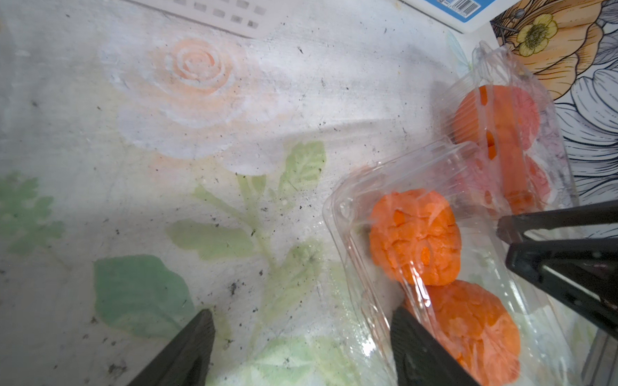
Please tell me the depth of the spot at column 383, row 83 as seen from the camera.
23.1 cm
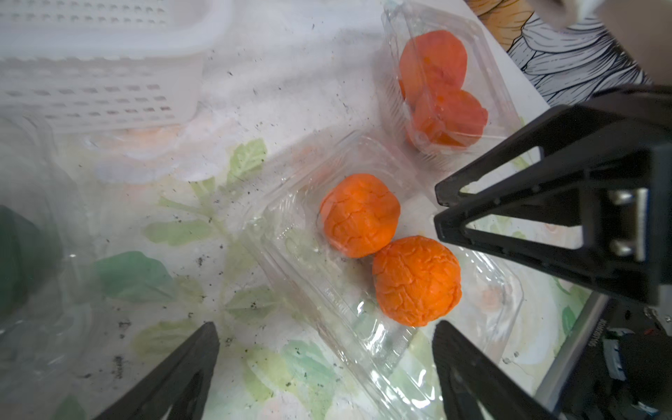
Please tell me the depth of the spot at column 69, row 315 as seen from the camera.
14.5 cm
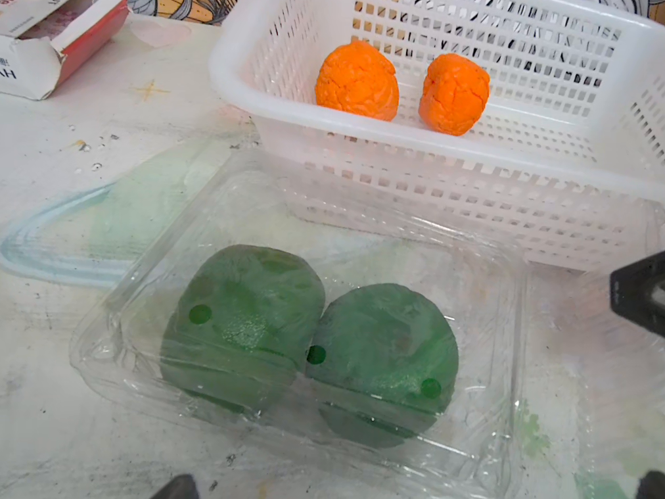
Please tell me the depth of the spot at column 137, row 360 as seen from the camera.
24.3 cm
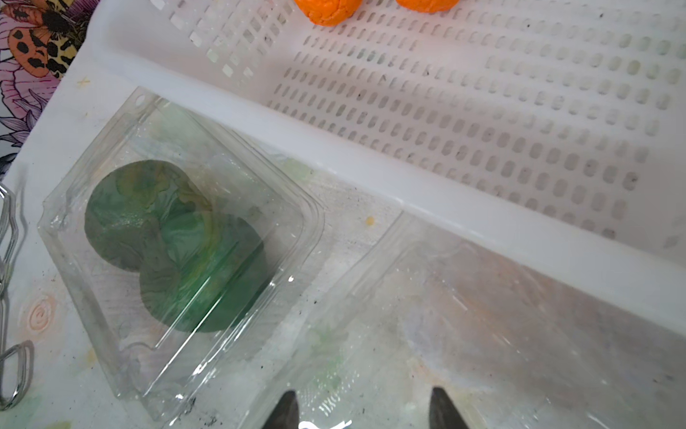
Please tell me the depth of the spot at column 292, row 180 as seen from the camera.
24.6 cm
